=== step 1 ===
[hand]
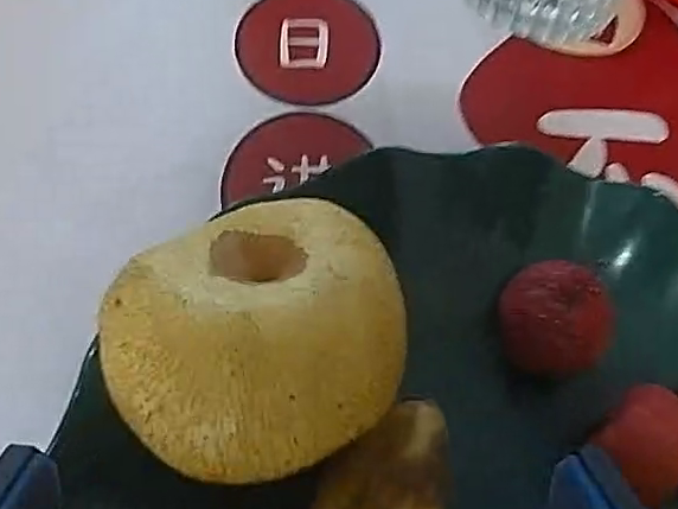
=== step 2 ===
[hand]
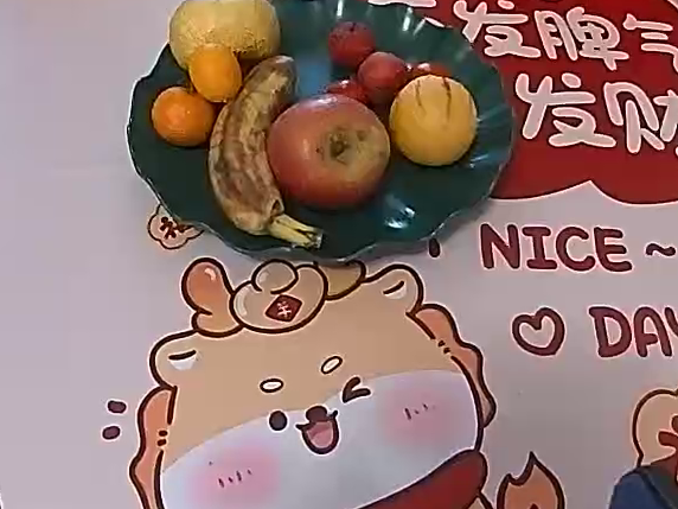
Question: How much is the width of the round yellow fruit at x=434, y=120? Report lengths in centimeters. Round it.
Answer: Approximately 5 cm.

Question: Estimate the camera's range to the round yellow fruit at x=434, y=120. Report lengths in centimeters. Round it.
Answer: I'd estimate 41 cm.

